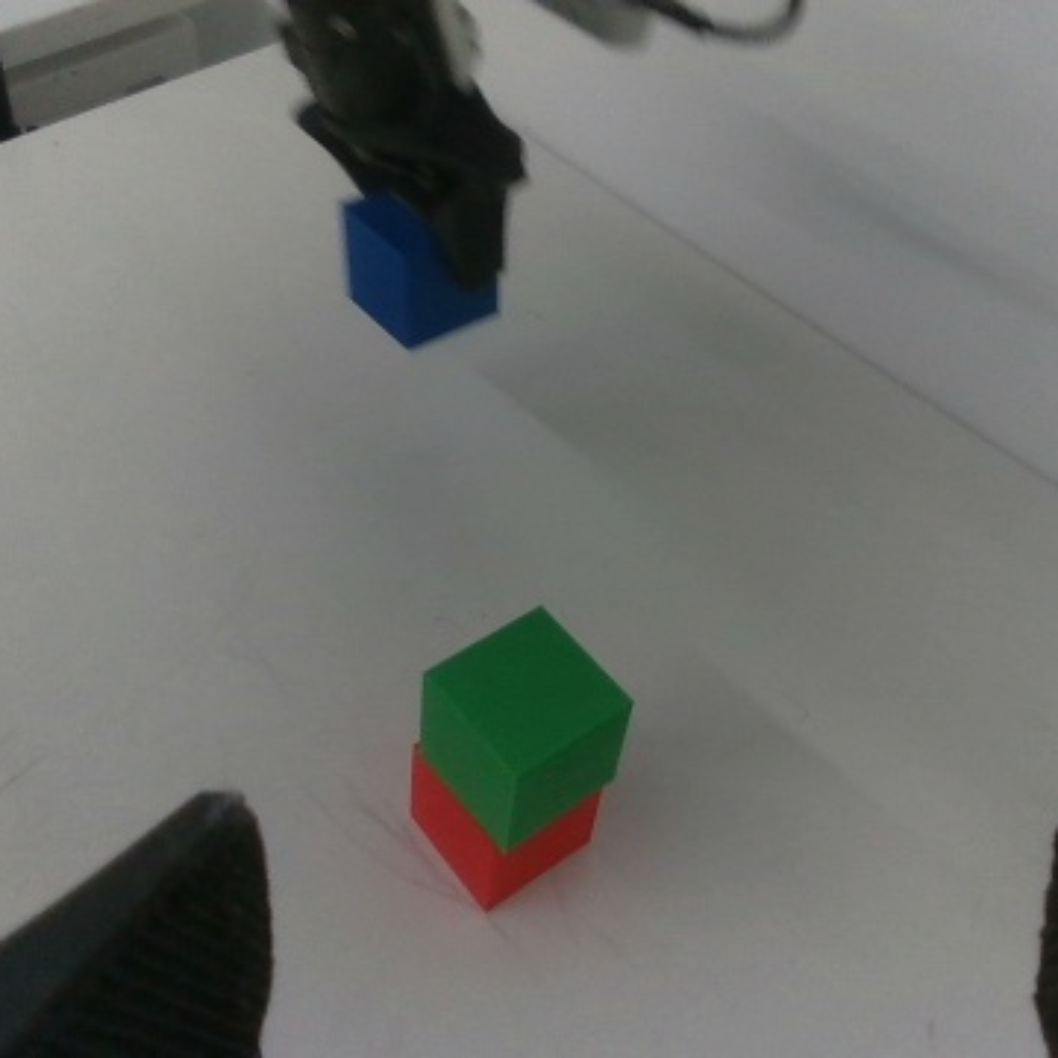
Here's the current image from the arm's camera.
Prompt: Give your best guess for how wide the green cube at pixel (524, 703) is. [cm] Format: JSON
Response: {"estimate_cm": 6.5}

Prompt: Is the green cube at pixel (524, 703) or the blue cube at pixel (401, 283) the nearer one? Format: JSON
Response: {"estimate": "green cube"}

